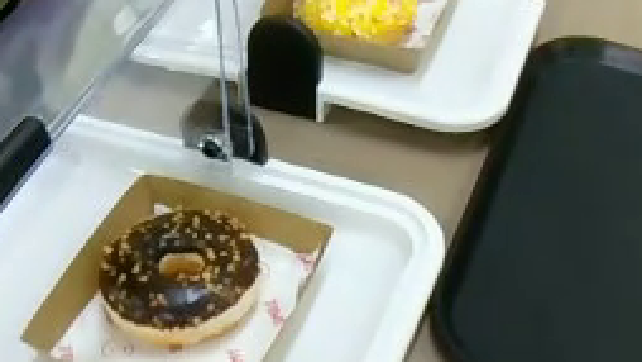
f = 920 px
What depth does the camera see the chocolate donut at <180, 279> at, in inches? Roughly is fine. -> 20
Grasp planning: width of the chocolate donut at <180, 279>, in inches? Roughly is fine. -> 4
